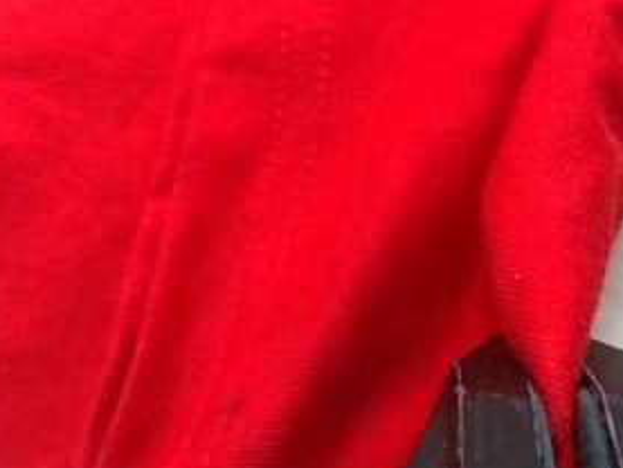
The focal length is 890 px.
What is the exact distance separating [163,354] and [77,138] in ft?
0.106

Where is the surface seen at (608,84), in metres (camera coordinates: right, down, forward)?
(0.034, -0.017, 0.098)

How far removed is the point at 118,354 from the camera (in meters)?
0.106

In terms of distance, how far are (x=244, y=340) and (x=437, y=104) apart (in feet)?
0.118

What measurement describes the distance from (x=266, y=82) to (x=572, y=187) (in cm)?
4.3

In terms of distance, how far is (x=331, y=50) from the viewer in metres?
0.114

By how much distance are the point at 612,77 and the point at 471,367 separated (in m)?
0.042

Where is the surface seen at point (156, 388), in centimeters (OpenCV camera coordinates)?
(-1.7, 1.7, 10.2)

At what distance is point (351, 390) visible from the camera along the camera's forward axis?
9.3 cm

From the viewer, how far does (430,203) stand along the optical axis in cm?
10.0

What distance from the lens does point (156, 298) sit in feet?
0.350

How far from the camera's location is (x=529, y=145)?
9.3cm

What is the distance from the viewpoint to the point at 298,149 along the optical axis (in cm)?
11.2

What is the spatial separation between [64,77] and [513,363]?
0.241ft

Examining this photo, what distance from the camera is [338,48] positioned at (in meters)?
0.114

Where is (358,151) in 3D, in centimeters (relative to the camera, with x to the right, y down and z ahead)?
(0.6, -1.0, 10.8)

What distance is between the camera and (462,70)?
0.108m

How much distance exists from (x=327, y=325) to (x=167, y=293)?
0.022 m
